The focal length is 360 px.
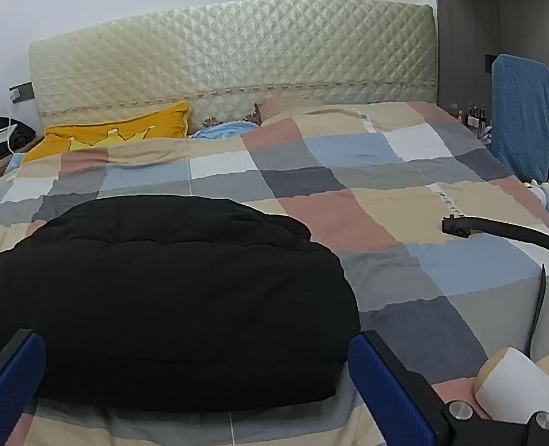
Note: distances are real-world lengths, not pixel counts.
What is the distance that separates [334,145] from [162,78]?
29.17 inches

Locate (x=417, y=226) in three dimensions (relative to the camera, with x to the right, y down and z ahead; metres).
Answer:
(0.306, 0.006, 0.723)

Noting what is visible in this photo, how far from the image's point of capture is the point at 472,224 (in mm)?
696

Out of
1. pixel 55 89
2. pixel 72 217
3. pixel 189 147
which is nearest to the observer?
pixel 72 217

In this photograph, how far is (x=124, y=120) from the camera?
1255mm

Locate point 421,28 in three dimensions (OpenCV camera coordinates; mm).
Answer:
(655, -789, 1258)

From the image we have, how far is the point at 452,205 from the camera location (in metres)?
0.80

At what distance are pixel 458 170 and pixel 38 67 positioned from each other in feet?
5.39

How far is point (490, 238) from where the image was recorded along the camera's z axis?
67.1 centimetres

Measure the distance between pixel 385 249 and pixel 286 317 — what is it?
364 mm

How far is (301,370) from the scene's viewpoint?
1.066 ft

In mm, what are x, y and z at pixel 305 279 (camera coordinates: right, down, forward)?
(35, 61, 391)

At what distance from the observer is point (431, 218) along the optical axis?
0.75 meters

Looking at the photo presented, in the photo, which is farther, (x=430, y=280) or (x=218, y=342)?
(x=430, y=280)

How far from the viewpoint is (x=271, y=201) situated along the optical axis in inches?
32.25

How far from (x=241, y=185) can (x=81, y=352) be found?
0.64 m

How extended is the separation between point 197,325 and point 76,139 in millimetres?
1134

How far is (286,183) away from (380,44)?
2.737 feet

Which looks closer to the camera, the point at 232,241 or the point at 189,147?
the point at 232,241

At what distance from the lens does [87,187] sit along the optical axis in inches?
36.58

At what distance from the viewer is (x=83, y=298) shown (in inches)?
12.75

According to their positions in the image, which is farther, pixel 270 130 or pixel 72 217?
pixel 270 130

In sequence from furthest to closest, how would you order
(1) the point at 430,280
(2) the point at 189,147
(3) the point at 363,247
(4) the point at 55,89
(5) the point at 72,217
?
(4) the point at 55,89 > (2) the point at 189,147 > (3) the point at 363,247 > (1) the point at 430,280 > (5) the point at 72,217
